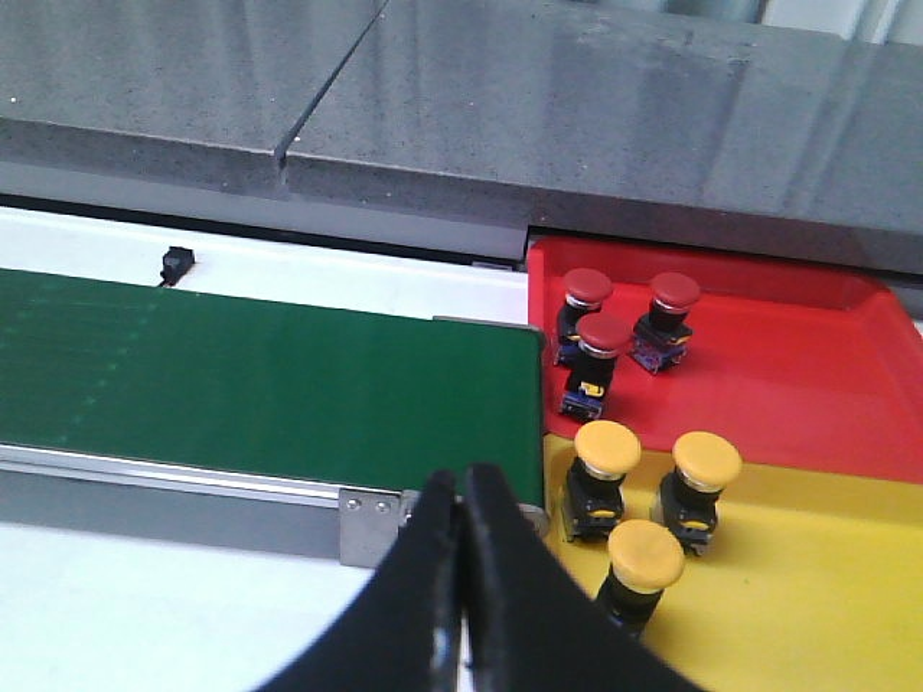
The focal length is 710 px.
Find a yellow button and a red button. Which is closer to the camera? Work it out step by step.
Yellow button: pixel (607, 446), depth ≈ 40.7 cm
Red button: pixel (587, 284), depth ≈ 53.0 cm
Depths: 40.7 < 53.0
Closer to the camera: yellow button
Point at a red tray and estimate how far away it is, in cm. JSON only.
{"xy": [802, 366], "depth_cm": 59.2}
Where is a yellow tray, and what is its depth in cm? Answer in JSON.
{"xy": [802, 599], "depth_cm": 42.5}
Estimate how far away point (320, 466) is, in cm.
38.9
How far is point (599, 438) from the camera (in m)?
0.41
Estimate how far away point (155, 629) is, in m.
0.38
